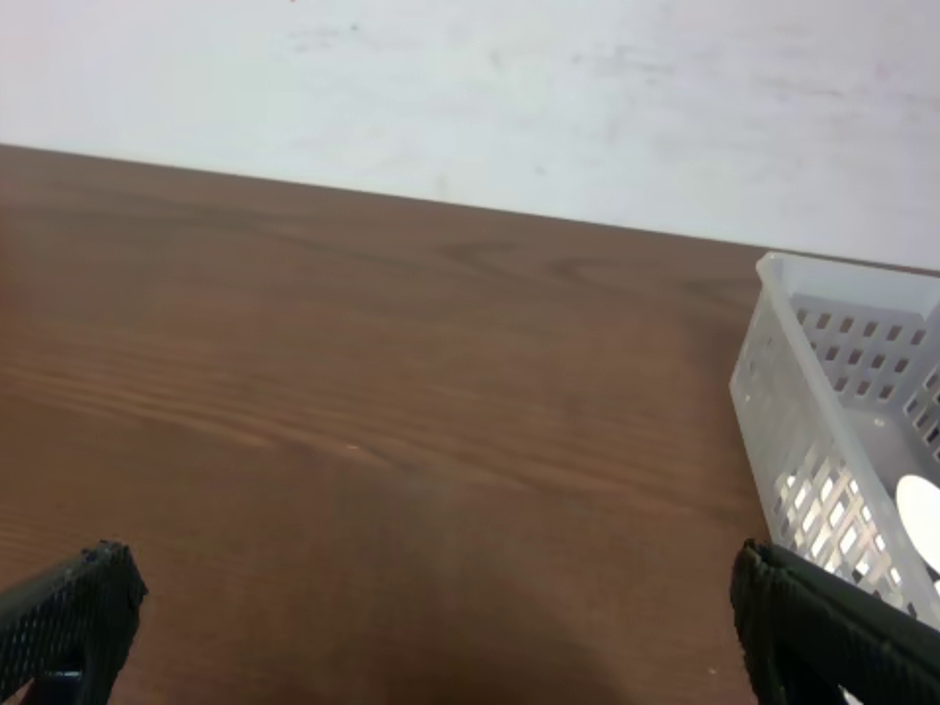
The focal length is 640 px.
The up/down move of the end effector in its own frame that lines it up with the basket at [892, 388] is 5 in down.
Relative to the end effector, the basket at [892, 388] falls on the right.
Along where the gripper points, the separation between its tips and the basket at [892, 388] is 11 in.
